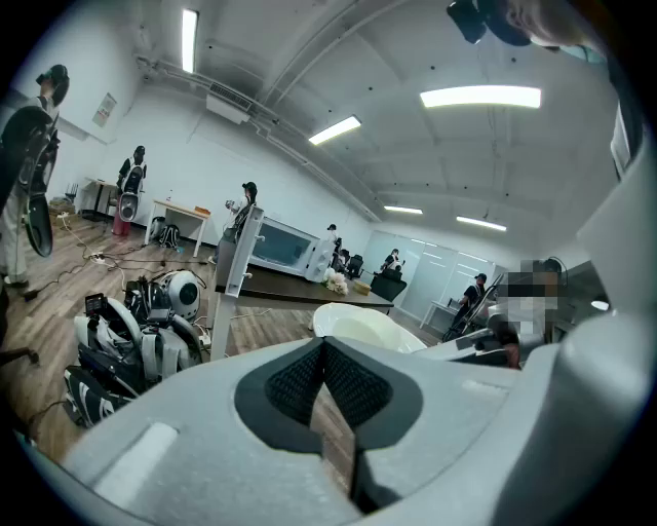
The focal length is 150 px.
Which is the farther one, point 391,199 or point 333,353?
point 391,199

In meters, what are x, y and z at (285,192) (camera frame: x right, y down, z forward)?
(-1.045, -1.769, 3.717)

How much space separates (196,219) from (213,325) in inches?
113.46

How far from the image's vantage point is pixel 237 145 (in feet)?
8.92

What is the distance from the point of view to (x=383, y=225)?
5.57m

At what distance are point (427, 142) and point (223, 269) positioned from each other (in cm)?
401.9

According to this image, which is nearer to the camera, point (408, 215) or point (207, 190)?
point (207, 190)

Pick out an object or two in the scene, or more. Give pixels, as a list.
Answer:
- dish (360, 328)

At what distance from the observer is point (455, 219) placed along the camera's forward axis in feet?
13.01

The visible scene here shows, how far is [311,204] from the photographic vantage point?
4.22 meters

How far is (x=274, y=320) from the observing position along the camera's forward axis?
171.1 centimetres

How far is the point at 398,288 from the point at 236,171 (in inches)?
157.12

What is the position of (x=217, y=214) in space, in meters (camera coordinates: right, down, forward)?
(-2.441, -1.058, 2.965)

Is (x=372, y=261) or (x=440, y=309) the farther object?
(x=372, y=261)

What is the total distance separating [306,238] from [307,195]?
144.78 inches

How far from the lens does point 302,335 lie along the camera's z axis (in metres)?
1.64

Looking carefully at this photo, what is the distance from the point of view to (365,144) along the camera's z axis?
3.21 meters

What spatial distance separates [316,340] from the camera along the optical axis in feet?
0.33
